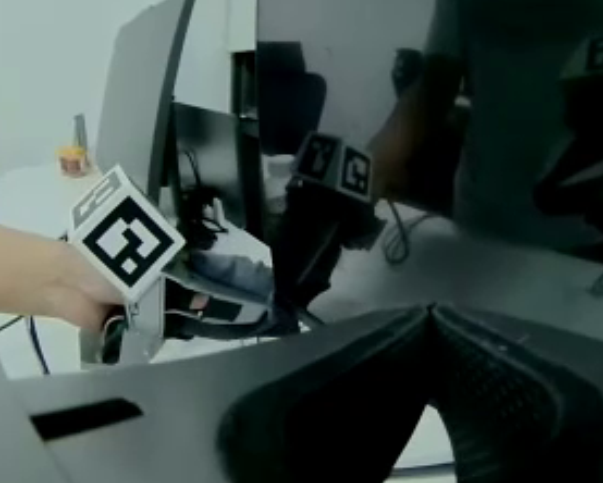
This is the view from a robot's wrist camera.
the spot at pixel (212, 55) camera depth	1.165 meters.
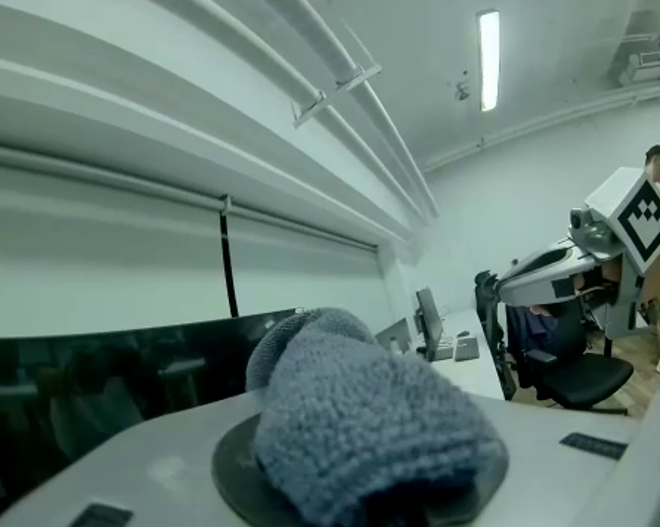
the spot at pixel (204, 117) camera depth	0.717 meters.
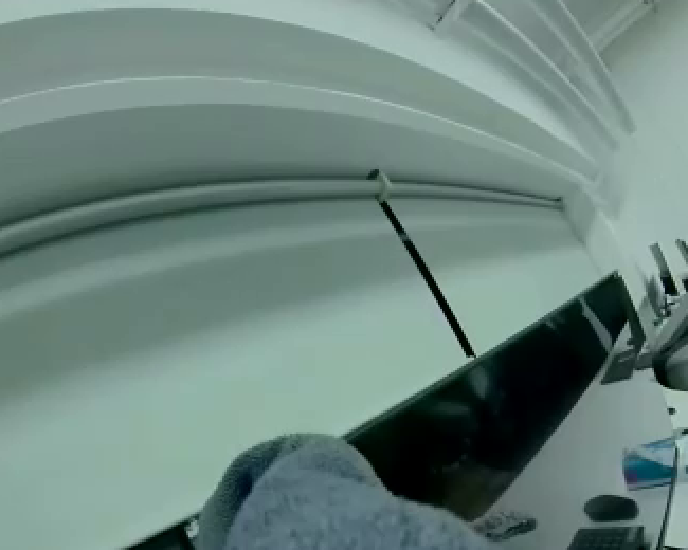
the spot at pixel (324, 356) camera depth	0.602 meters.
